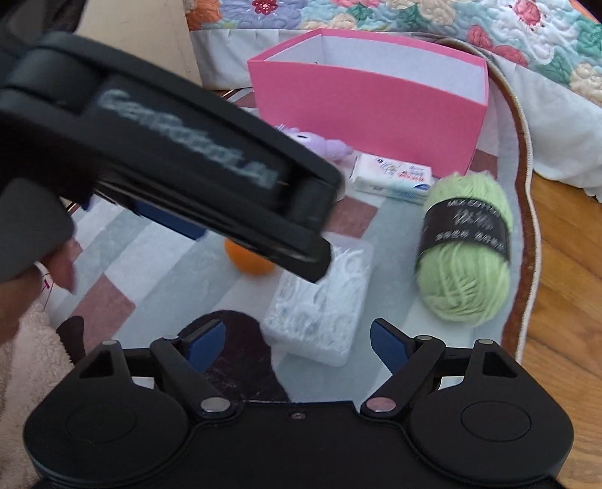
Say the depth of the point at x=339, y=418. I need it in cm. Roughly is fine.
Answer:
Its depth is about 5 cm.
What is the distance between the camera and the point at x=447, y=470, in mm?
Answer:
About 35 mm.
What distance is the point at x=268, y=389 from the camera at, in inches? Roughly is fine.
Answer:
About 7 in.
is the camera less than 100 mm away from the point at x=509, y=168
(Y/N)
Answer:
N
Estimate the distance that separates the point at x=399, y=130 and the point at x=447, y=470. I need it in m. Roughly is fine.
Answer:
Around 0.27 m.
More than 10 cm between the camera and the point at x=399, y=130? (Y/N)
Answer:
Y
